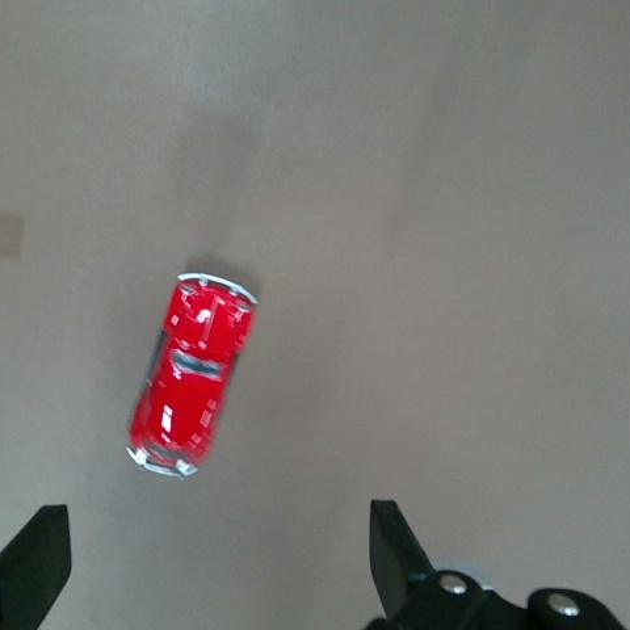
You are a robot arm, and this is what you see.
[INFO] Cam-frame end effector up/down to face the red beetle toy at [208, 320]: Up.
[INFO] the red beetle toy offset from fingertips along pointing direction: 10 cm.
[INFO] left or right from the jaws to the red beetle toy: Left.
